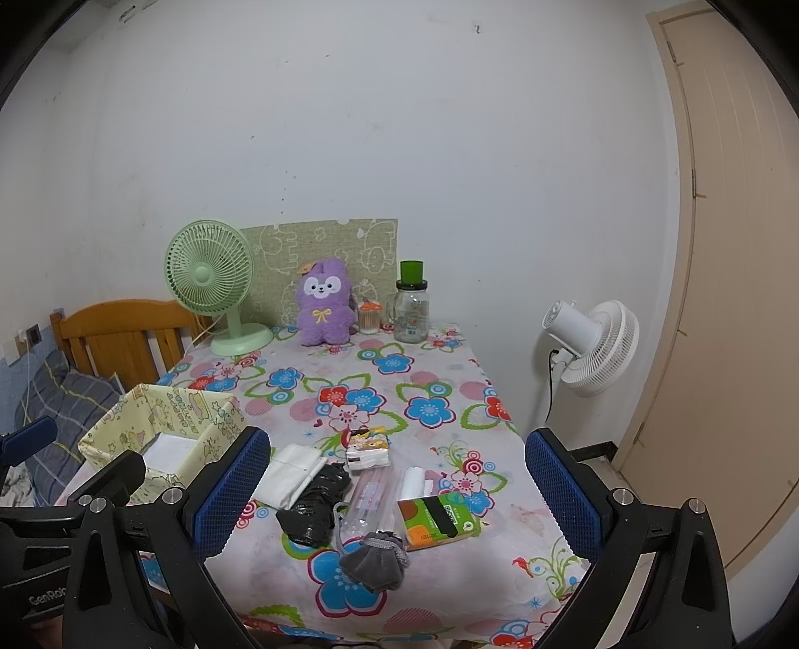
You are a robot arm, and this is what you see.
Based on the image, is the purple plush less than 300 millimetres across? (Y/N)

Y.

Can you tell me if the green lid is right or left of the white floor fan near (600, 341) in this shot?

Left.

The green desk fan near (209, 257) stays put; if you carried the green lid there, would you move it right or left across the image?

Left.

